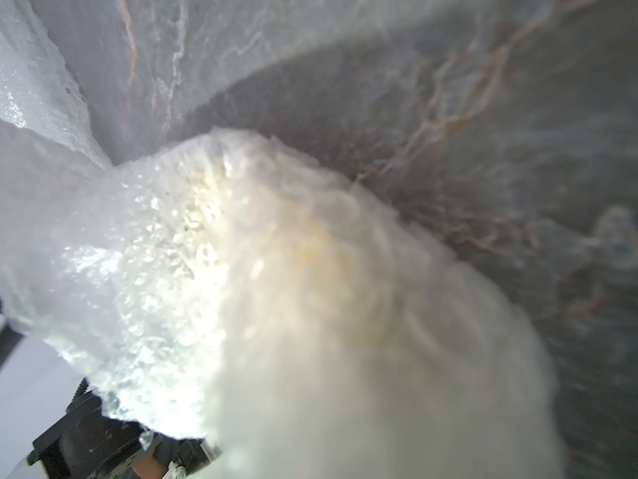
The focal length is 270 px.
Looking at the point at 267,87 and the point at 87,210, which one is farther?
the point at 87,210

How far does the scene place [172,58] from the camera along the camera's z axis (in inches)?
3.78

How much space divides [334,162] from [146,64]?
0.325 ft

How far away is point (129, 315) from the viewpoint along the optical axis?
8.7 centimetres

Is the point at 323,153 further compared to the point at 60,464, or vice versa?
the point at 60,464

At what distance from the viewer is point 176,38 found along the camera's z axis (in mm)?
90

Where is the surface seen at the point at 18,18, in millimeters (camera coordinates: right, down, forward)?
(-223, -153, 209)

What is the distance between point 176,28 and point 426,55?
85 mm

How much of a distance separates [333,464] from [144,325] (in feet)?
0.23

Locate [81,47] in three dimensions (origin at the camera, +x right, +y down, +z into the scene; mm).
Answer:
(-130, -99, 153)

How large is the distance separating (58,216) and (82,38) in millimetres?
113

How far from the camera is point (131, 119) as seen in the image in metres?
0.15

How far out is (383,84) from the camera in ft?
0.16

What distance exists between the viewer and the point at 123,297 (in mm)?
87

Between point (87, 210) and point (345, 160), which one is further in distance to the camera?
point (87, 210)

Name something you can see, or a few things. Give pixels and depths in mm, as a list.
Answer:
- bubble wrap (149, 266): 83 mm

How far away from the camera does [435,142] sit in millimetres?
48

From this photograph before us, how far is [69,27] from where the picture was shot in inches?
6.04
